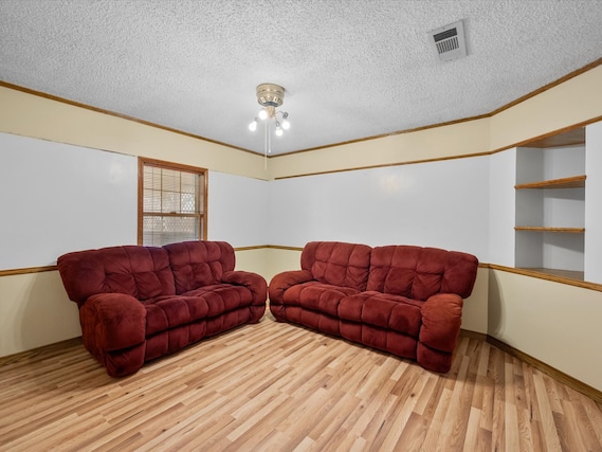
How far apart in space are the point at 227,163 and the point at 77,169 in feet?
6.60

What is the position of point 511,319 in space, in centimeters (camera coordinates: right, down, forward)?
(218, 96, 278)

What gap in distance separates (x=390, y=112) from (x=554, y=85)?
4.71ft

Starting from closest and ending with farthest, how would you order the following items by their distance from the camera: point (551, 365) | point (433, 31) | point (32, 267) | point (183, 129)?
1. point (433, 31)
2. point (551, 365)
3. point (32, 267)
4. point (183, 129)

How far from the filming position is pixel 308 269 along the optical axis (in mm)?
4115

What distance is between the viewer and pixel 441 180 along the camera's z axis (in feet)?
11.2

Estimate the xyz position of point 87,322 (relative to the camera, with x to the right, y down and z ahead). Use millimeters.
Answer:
(-1920, 867, 2527)

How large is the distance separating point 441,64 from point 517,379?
270cm

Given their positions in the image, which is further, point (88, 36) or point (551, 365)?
point (551, 365)

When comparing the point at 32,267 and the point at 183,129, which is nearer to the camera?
the point at 32,267

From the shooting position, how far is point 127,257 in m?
3.03

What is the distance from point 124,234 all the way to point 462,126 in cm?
430

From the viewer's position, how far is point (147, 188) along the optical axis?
12.2 ft

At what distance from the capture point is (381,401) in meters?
2.04

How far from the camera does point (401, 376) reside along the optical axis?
2.38 m

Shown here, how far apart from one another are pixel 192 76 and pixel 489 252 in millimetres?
3577

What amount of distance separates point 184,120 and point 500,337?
14.7 feet

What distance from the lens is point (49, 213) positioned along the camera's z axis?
2.86 m

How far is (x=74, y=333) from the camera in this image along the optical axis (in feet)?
9.83

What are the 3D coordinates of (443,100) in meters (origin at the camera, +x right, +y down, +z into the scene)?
(1.48, -1.30, 2.79)

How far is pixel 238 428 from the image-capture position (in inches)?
70.2

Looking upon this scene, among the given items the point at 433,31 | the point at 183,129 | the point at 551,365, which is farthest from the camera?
the point at 183,129
